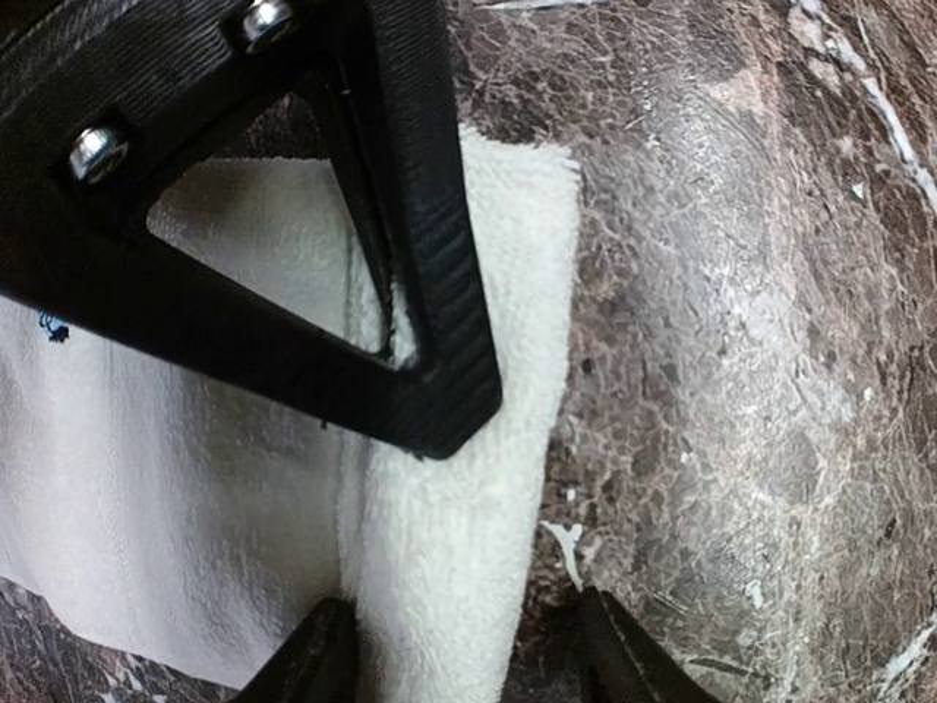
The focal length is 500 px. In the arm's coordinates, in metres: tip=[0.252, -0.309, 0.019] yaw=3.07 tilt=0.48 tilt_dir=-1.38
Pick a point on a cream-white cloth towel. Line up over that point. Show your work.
Cream-white cloth towel: at (180, 513)
Going straight down, the gripper lands at: (468, 619)
Gap right in the image ≈ -0.071 m
Gap up in the image ≈ 0.016 m
Image right, in the arm's axes = (cos(yaw), sin(yaw)) = (cos(3.07), sin(3.07)) = (-0.997, 0.072)
Image up, in the arm's axes = (-sin(yaw), cos(yaw)) = (-0.072, -0.997)
Move = gap right × image right + gap up × image up = -0.071 × (-0.997, 0.072) + 0.016 × (-0.072, -0.997) = (0.070, -0.021) m
Target = tip + move = (0.252, -0.309) + (0.070, -0.021) = (0.322, -0.330) m
Length of the move = √(0.070² + (-0.021)²) = 0.073 m
Lined up before the move (within 0.02 m)? 0.073 ≥ 0.02, so no
